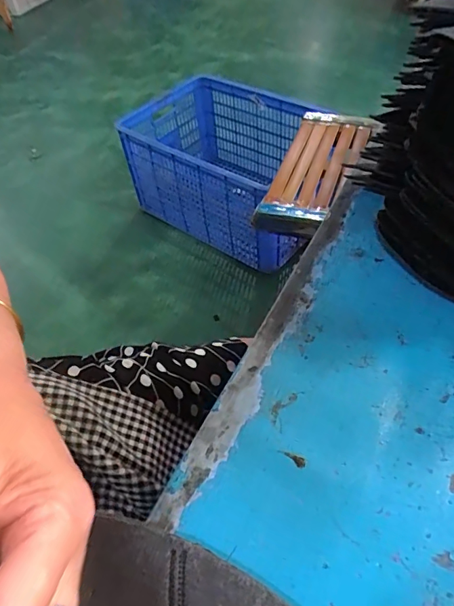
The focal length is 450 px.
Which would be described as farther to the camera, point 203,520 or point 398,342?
point 398,342

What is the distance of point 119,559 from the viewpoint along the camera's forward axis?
20.5 cm

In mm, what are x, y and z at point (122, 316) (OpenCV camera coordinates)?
(-296, 37, 1267)

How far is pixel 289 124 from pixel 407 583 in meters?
1.311

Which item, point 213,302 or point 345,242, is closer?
point 345,242

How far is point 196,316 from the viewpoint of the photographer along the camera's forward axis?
1.235 metres

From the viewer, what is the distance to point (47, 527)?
14.9cm

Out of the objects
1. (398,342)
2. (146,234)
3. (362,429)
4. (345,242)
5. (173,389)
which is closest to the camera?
(362,429)

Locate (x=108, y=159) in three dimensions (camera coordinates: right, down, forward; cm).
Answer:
(-43.8, -53.1, 165.8)

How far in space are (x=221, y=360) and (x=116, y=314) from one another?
78.3cm

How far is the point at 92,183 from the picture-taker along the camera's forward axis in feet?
5.330

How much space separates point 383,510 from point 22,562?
160mm

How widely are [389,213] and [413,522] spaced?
190 mm

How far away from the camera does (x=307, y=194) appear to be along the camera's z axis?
105.9 centimetres

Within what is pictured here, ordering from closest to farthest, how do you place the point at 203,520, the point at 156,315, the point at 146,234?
the point at 203,520, the point at 156,315, the point at 146,234

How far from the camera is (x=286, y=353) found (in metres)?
0.277

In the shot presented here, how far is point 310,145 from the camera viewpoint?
38.71 inches

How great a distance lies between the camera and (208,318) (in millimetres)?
1232

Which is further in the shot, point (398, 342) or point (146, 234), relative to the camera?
point (146, 234)

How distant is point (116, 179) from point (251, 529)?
151.5 cm

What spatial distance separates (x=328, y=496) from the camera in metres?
0.222

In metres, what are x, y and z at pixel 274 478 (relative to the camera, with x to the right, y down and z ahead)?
(0.024, 0.090, 0.230)
